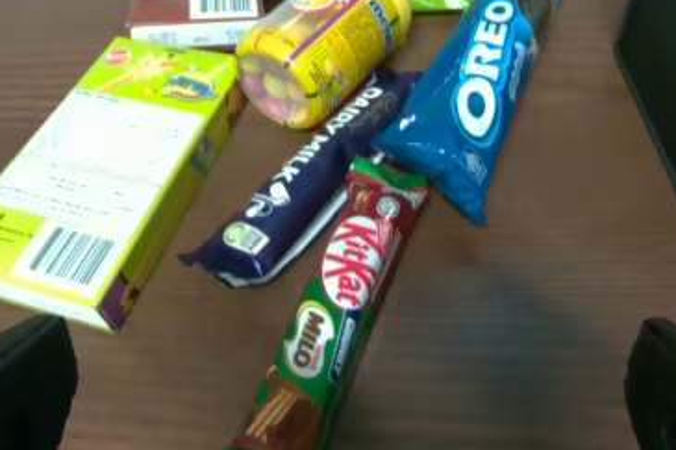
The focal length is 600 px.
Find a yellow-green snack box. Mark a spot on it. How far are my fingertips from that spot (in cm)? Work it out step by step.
Where the fingertips would meet: pixel (340, 349), depth ≈ 9.5 cm
Yellow-green snack box: pixel (54, 245), depth ≈ 23.9 cm
Ahead = object depth − fingertip depth = 23.9 − 9.5 = 14.4 cm
Right of the fingertips ≈ -11.6 cm
Down from the fingertips ≈ 1.0 cm
Straight-line distance = √(ahead² + right² + down²) = √(14.4² + (-11.6)² + 1.0²) = 18.5 cm
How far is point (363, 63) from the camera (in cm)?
30.0
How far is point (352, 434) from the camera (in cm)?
20.8
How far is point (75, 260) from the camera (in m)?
0.235
